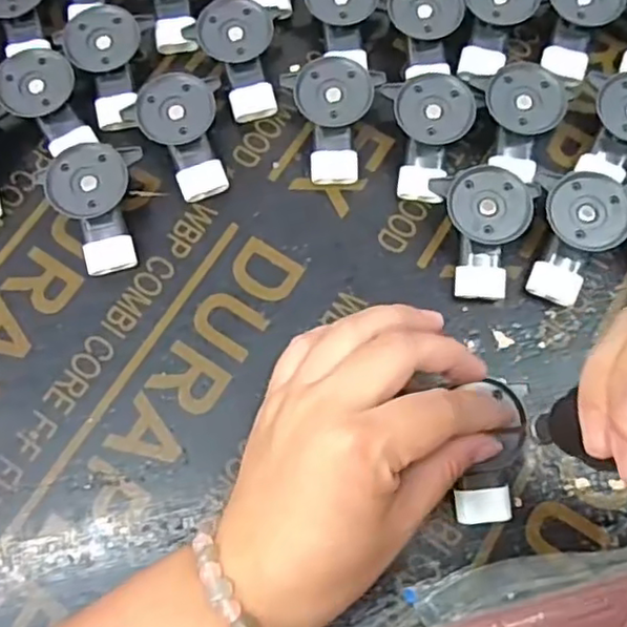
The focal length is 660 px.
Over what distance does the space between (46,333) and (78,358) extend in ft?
0.076

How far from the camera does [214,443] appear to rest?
1.099 feet

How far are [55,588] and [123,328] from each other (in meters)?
0.130

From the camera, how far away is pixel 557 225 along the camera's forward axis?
339 millimetres

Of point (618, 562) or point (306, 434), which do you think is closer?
point (306, 434)

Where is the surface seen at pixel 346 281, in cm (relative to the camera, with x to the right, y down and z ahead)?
(1.8, -1.7, 36.0)

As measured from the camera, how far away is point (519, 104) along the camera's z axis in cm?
36.0

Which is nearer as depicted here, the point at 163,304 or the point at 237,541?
the point at 237,541

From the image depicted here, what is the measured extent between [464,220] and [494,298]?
4.5cm

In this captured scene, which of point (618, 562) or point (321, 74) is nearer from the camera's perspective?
point (618, 562)

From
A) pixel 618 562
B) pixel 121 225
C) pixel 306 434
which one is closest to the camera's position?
pixel 306 434

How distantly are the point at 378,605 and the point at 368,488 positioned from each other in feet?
0.357

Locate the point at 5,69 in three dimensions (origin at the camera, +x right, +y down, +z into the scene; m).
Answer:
(-0.173, -0.137, 0.363)

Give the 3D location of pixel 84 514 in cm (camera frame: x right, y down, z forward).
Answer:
(-11.3, 9.9, 32.4)

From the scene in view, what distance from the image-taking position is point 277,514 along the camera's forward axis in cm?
24.9

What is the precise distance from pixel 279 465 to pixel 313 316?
0.113 m

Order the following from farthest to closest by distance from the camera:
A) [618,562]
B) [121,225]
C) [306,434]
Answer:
[121,225] → [618,562] → [306,434]

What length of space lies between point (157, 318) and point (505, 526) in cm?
20.7

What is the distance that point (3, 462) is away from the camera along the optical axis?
329mm

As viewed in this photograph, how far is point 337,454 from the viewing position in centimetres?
23.8

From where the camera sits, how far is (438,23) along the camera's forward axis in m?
0.375

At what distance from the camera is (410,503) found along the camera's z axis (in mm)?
261

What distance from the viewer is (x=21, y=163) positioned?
377 mm
